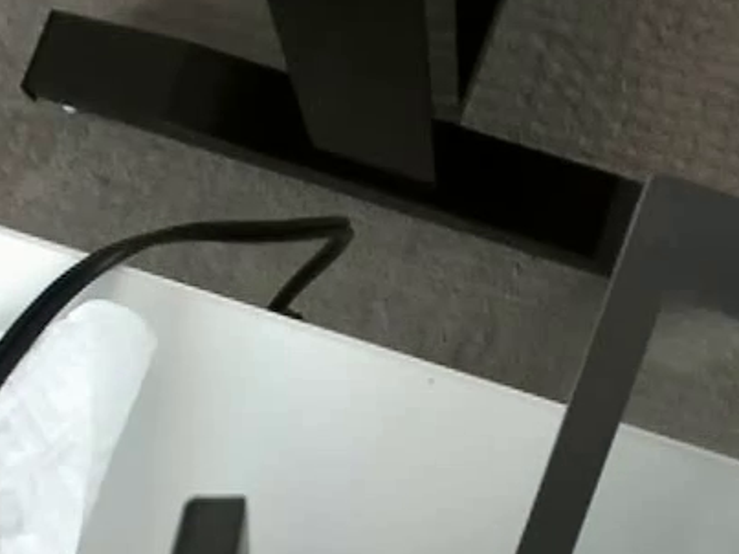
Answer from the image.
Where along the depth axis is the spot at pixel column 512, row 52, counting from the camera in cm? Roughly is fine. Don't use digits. one hundred twenty-four centimetres
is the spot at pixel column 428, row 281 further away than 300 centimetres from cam no
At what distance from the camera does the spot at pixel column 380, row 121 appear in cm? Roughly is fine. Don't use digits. ninety-seven centimetres
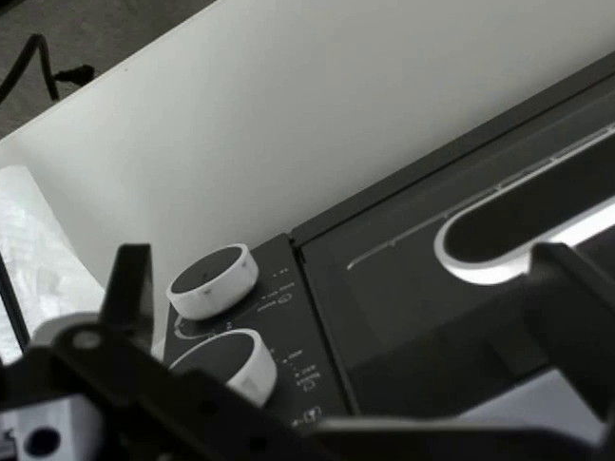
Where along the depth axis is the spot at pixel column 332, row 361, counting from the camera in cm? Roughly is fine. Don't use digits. twenty-four centimetres
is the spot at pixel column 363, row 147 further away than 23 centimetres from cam yes
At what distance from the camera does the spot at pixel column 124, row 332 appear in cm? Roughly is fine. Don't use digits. twelve centimetres
